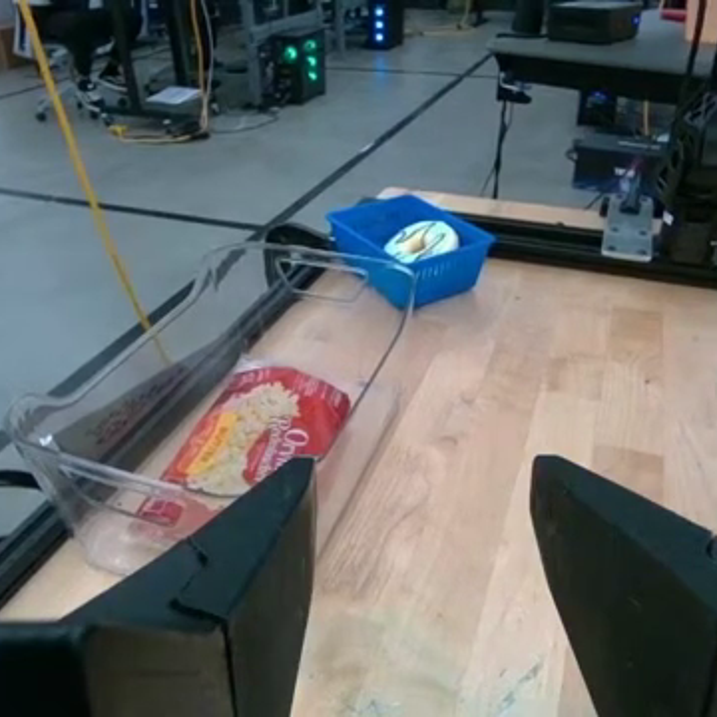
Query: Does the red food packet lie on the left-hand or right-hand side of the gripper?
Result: left
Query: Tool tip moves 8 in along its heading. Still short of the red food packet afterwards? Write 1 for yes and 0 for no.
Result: 1
